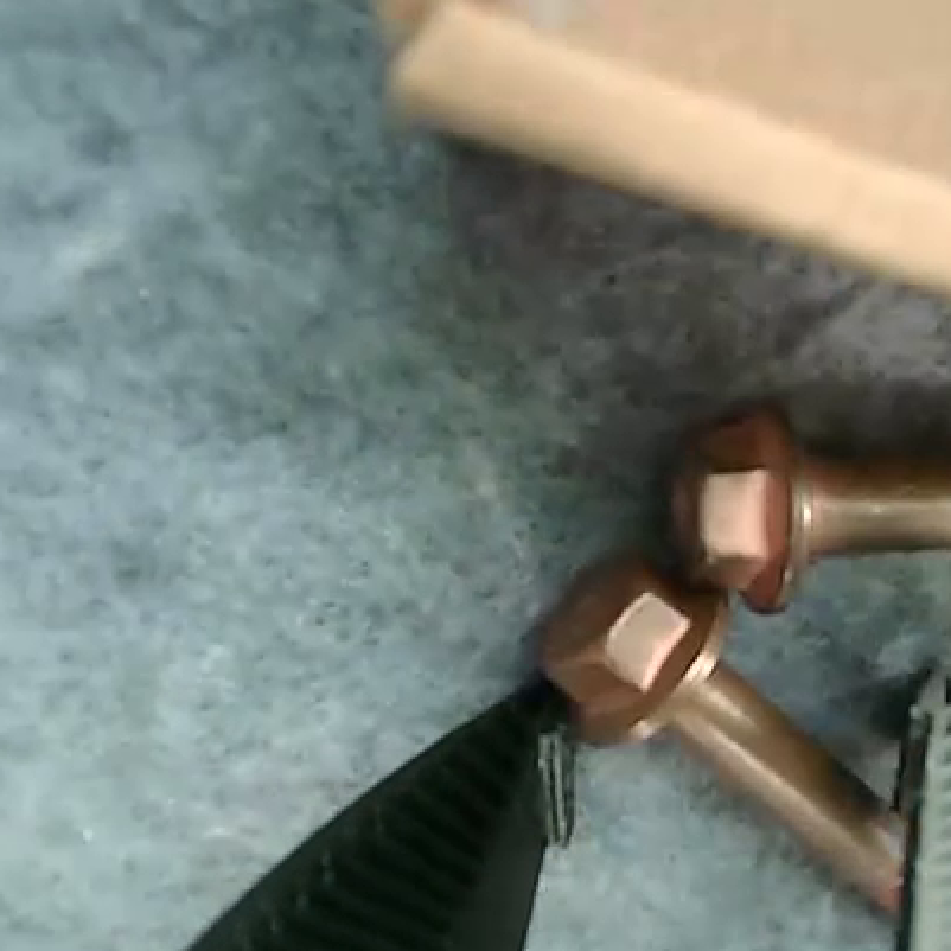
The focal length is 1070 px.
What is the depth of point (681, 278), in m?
0.108
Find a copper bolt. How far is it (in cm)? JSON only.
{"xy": [629, 643], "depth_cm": 10.9}
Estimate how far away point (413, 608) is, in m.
0.115
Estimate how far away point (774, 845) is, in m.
0.129
